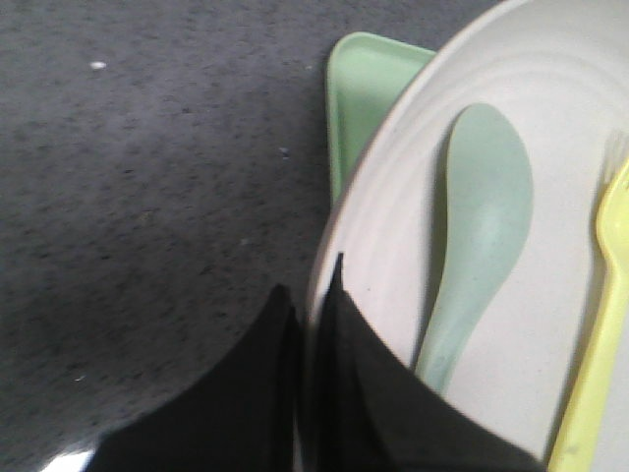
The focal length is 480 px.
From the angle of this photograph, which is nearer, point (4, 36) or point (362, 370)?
point (362, 370)

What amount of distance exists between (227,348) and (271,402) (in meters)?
0.19

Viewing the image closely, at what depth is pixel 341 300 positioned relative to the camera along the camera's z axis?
0.351 feet

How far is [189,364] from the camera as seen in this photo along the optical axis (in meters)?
0.24

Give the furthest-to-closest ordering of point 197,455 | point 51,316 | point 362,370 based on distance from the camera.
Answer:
point 51,316
point 362,370
point 197,455

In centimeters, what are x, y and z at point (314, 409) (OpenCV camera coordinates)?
(0.0, 4.2, 10.5)

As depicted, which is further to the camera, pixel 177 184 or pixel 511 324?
pixel 177 184

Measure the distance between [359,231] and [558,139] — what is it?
0.334ft

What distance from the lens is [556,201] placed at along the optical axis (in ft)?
0.64

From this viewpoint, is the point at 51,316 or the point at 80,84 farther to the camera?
the point at 80,84

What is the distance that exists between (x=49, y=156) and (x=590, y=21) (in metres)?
0.23

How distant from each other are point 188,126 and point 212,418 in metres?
0.22

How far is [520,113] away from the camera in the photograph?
180mm

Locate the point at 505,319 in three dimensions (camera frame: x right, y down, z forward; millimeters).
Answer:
(74, 41, 188)

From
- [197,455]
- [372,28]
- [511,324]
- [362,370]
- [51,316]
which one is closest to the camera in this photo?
[197,455]

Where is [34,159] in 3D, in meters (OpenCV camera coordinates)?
(-0.129, -0.025, 0.224)

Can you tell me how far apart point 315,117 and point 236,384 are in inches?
9.88

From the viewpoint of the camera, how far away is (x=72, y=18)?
248mm

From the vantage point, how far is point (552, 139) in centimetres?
19.0

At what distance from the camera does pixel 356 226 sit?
140 millimetres

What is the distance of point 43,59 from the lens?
0.24 meters

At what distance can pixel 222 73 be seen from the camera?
0.28m

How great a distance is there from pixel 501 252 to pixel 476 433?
0.13 metres
